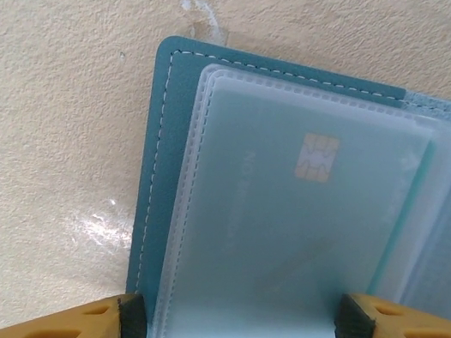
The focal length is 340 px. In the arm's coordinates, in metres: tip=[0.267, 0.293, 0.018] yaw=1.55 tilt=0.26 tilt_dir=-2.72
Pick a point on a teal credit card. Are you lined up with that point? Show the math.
Teal credit card: at (297, 172)
Going straight down, the gripper lands at: (242, 309)
Offset right in the image ≈ 0.013 m
Offset up in the image ≈ 0.039 m
Image right, in the arm's axes = (cos(yaw), sin(yaw)) = (cos(1.55), sin(1.55)) = (0.021, 1.000)
Image up, in the arm's axes = (-sin(yaw), cos(yaw)) = (-1.000, 0.021)
Move = offset right · image right + offset up · image up = 0.013 · (0.021, 1.000) + 0.039 · (-1.000, 0.021) = (-0.039, 0.014) m
Goal = tip + move = (0.267, 0.293) + (-0.039, 0.014) = (0.228, 0.307) m
Distance to move = √((-0.039)² + 0.014²) = 0.041 m
Lined up (within 0.02 m)? 0.041 ≥ 0.02, so no
